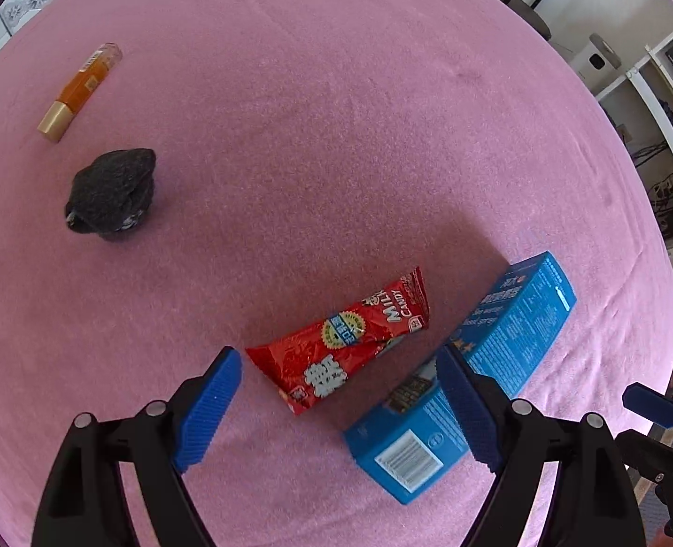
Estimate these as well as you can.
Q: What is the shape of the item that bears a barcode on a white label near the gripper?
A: A long rectangular box
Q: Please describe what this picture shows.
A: The picture shows a gripper with blue pads above a pink cloth-covered surface holding a red candy packet, a blue box, a crumpled black object and a small orange tube-like item.
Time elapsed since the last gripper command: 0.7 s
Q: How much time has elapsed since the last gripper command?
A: 0.7 s
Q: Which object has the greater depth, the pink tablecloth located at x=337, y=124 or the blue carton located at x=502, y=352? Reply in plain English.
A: Ranking the pink tablecloth located at x=337, y=124 and the blue carton located at x=502, y=352 by depth, the farther comes out as the pink tablecloth.
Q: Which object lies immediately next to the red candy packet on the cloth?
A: The blue box lies next to the red candy packet.
